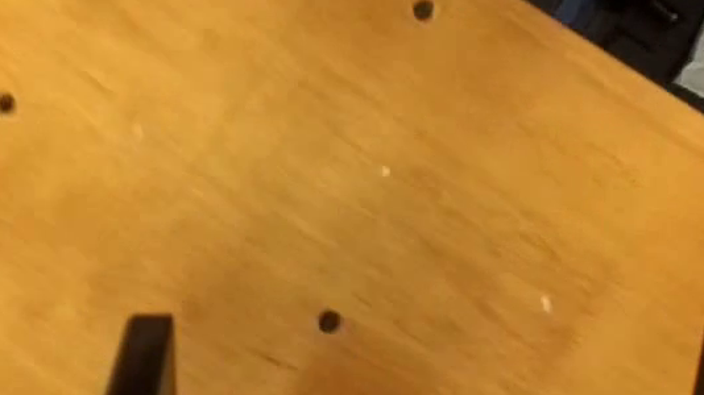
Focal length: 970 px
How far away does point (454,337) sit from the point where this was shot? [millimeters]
377 millimeters.

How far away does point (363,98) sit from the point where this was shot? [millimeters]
388 millimeters.

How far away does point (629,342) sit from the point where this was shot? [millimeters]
385 millimeters.

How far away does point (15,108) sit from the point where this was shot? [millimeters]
379 millimeters.

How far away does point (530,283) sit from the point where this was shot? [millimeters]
383 millimeters.

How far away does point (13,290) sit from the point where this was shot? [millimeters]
369 millimeters.

